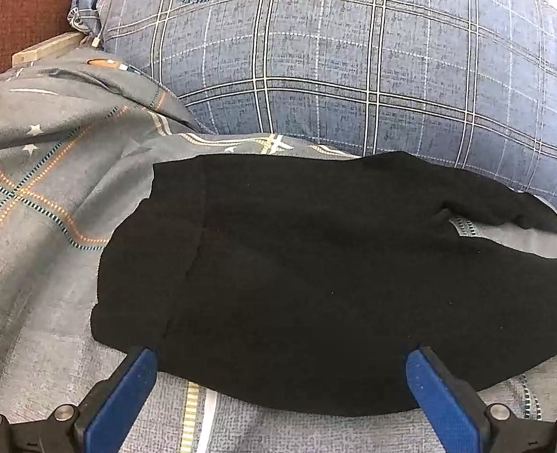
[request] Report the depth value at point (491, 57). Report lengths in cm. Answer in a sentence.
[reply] The z-distance from the camera to point (491, 57) is 32.7 centimetres.
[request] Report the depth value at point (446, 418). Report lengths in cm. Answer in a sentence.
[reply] The z-distance from the camera to point (446, 418) is 6.5 centimetres.
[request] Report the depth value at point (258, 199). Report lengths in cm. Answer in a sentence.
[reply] The z-distance from the camera to point (258, 199) is 24.9 centimetres.
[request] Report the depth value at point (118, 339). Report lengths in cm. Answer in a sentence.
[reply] The z-distance from the camera to point (118, 339) is 16.0 centimetres.
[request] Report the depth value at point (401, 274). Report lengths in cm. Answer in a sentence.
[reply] The z-distance from the camera to point (401, 274) is 19.3 centimetres.
